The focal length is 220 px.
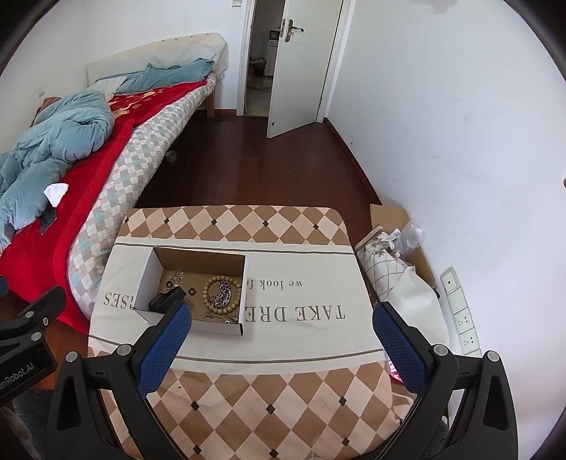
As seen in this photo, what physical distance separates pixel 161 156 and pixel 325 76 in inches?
74.54

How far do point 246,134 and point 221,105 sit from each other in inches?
23.96

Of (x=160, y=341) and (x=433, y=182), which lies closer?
(x=160, y=341)

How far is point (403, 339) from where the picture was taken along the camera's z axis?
7.5 cm

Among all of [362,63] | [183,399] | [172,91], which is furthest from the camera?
[362,63]

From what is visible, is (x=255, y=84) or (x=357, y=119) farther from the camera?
(x=255, y=84)

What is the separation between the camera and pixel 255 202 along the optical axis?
121.2cm

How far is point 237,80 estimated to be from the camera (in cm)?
170.2

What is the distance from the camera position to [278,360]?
0.327 meters

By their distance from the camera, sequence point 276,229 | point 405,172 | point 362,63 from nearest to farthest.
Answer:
point 276,229 → point 405,172 → point 362,63

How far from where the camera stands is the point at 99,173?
48.5 cm

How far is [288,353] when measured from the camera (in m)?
0.336

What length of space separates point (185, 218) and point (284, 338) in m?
0.352

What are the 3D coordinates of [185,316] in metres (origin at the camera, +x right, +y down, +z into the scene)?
(-0.050, 0.039, 0.101)

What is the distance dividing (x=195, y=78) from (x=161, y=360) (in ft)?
6.229

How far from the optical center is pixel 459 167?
24.43 inches

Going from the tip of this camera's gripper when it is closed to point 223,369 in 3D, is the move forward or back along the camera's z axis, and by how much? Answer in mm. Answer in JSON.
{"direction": "forward", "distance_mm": 174}

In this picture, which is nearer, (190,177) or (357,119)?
(190,177)

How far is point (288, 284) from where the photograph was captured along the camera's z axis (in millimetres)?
421

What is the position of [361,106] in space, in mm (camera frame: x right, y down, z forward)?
(611, -1022, 1352)

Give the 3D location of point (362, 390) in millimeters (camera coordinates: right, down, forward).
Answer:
(142, 265, 299)

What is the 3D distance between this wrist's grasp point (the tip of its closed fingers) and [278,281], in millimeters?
297

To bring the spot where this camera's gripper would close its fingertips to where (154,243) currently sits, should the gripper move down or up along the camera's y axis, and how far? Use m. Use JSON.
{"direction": "up", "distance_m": 0.029}

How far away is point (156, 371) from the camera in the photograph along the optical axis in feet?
0.217

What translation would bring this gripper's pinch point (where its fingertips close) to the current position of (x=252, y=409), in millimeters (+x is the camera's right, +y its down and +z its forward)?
(-47, 230, 138)

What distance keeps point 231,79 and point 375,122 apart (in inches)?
57.21

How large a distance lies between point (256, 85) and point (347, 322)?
394.6cm
